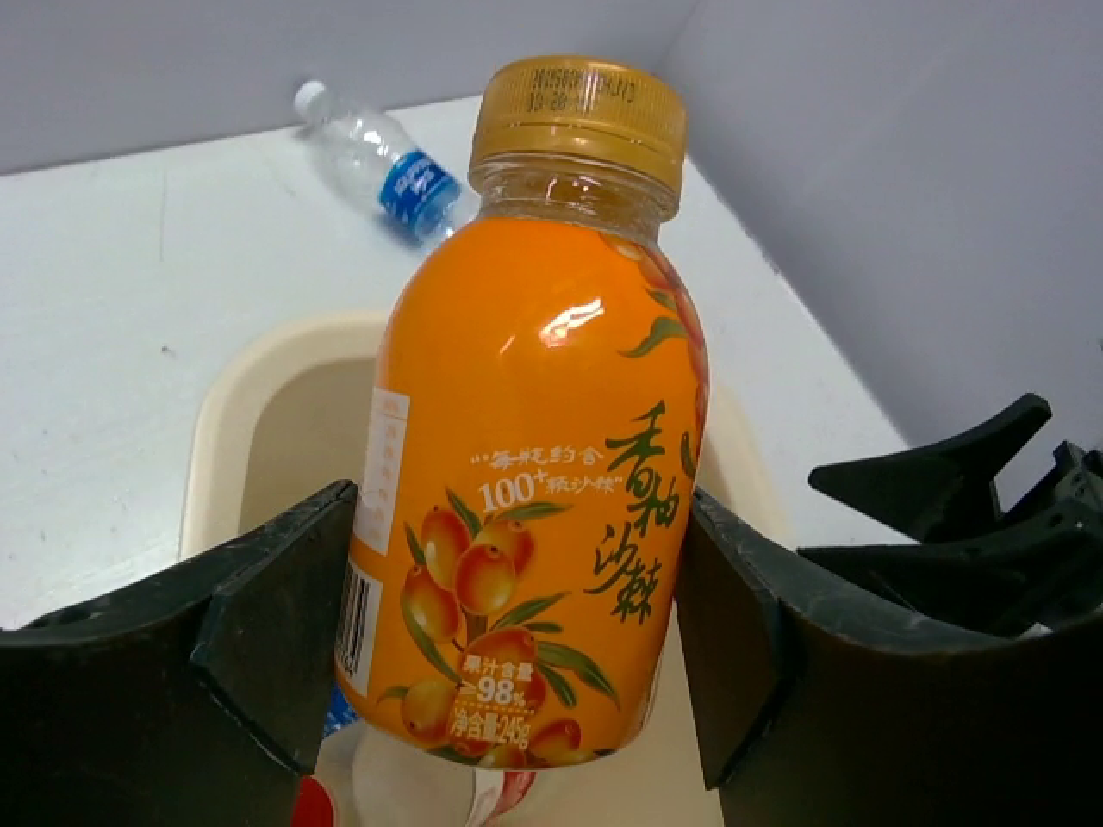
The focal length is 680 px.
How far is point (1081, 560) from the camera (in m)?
0.258
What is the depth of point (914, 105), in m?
0.639
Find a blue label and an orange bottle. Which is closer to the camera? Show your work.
Blue label: at (416, 181), depth ≈ 53.7 cm
Orange bottle: at (542, 379), depth ≈ 10.6 cm
Depths: 10.6 < 53.7
Answer: orange bottle
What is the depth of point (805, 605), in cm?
8.0
